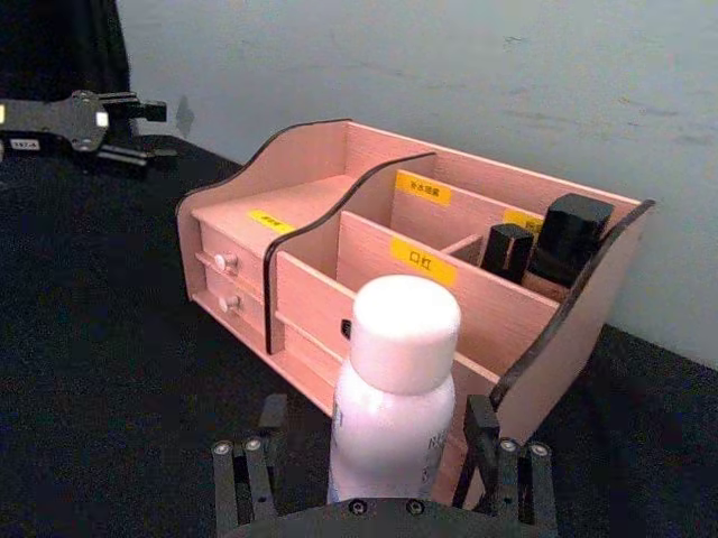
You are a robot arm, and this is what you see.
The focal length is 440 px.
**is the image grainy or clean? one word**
Grainy

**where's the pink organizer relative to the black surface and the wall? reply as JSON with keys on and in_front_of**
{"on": "black surface", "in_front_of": "wall"}

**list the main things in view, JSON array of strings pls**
["pink organizer with drawers", "white bottle", "black-capped containers", "yellow labels", "gripper fingers", "second robot gripper", "black surface", "wall"]

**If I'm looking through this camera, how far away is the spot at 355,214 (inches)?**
Roughly 12.2 in.

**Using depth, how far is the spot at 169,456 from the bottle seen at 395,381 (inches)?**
Roughly 7.0 in in a straight line.

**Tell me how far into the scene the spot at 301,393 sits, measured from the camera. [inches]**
Maybe 11.8 in.

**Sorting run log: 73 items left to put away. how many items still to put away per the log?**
73 items left

